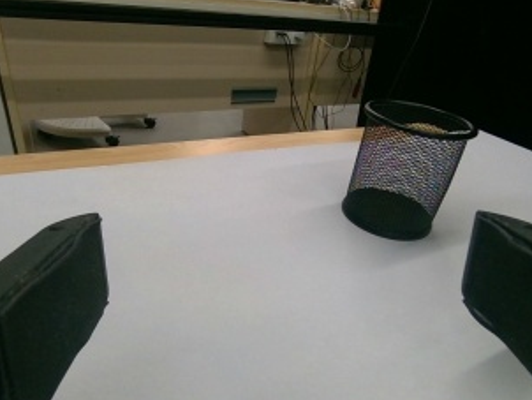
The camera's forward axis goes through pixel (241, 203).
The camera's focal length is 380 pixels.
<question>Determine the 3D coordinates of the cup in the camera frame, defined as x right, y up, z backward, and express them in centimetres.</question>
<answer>(12.9, 4.9, -28.4)</answer>
